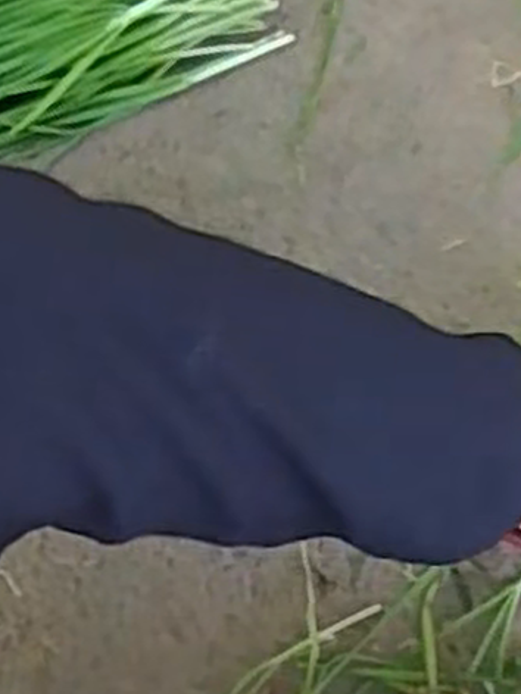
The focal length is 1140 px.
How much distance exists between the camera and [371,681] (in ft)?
2.018

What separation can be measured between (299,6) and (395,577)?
1.340 ft

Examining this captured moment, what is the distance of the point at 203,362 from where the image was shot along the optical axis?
0.377m

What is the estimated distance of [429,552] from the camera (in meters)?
0.523

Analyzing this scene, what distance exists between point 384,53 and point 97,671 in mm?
439

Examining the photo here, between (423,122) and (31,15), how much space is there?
0.270 m

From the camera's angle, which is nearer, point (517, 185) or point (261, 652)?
point (261, 652)

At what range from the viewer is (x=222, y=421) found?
377 mm

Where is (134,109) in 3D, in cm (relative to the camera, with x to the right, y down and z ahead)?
(-8.4, -16.1, 78.7)

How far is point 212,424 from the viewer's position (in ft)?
1.227

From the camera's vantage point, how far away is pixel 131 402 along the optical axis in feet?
1.147

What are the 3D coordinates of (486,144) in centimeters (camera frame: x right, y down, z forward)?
(14.8, -13.3, 73.8)

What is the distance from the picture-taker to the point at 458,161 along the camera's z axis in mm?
737

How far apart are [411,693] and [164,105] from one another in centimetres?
41.7

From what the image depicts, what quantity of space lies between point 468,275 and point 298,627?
0.240 metres

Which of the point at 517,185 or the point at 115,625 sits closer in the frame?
the point at 115,625

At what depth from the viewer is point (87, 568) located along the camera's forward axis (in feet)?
2.178

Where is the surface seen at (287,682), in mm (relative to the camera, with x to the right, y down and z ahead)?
(15, 182, 619)

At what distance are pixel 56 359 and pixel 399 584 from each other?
35.8 centimetres

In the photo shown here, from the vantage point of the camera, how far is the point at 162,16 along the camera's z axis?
0.783 meters
